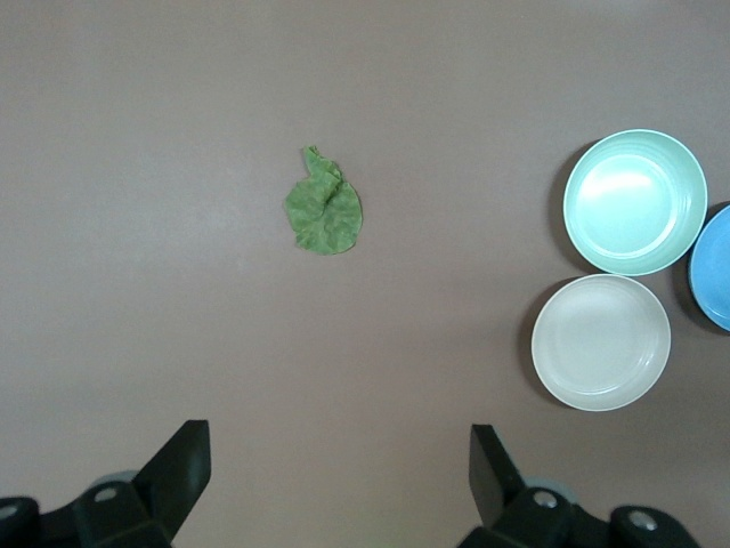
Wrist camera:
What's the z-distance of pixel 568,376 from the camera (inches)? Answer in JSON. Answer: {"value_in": 25.1}
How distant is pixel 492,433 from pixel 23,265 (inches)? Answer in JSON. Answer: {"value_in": 28.5}
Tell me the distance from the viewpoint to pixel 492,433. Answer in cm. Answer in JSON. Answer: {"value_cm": 13.7}
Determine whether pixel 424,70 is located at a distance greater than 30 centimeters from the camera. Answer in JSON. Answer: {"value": true}
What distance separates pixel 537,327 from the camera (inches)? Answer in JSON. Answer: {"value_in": 24.3}
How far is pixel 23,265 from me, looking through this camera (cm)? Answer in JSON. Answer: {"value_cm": 62.4}
